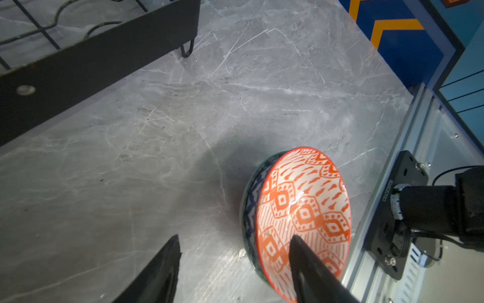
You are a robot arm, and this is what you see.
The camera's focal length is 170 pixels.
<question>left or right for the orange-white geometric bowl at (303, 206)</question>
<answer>right</answer>
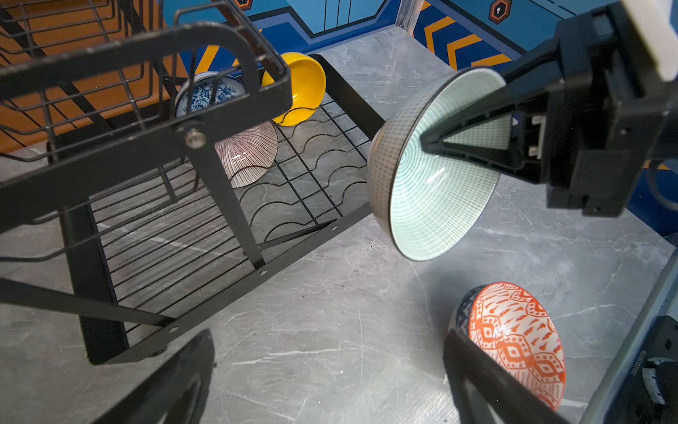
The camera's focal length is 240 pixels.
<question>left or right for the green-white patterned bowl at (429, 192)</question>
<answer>right</answer>
